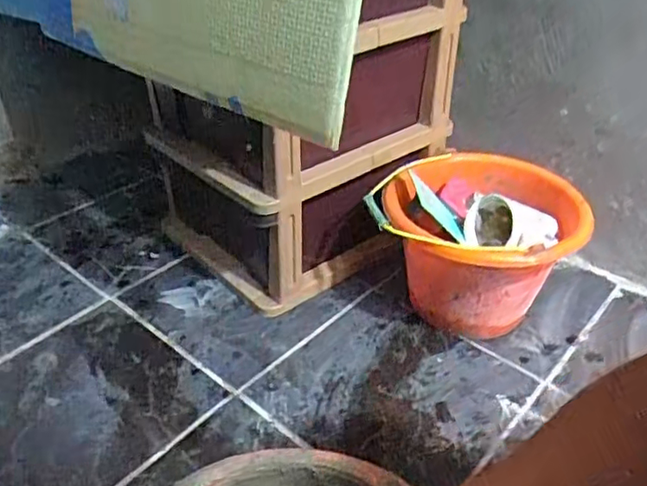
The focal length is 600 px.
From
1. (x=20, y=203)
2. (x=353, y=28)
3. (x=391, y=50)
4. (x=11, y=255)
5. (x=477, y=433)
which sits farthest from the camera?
(x=20, y=203)

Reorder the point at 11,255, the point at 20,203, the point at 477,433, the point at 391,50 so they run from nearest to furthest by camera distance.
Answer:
the point at 477,433, the point at 391,50, the point at 11,255, the point at 20,203

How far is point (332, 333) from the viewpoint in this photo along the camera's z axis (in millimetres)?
900

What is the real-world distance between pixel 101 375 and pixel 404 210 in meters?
0.479

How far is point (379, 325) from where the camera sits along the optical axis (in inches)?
36.13

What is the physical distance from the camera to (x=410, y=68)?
0.903m

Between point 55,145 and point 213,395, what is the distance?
72.2 cm

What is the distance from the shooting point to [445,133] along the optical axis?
3.358 ft

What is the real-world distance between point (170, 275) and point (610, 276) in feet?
2.434

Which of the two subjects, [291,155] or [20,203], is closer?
[291,155]

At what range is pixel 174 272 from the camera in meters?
1.009

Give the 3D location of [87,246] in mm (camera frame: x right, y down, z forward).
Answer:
(-425, 6, 1078)

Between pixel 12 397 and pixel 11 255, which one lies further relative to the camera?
pixel 11 255

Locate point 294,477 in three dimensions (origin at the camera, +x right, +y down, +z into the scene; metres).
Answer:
(-0.025, 0.202, 0.513)

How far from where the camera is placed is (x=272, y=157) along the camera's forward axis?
77.8 centimetres

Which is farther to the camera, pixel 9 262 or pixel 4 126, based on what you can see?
pixel 4 126

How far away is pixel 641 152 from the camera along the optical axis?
0.905m

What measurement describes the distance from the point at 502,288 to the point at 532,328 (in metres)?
0.154

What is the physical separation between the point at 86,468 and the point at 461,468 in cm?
44.6

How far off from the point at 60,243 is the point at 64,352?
0.280 m

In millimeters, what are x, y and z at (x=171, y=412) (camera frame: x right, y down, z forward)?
(-198, 221, 777)

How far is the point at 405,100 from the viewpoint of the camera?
3.062 feet

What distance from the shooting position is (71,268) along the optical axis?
1.027 metres
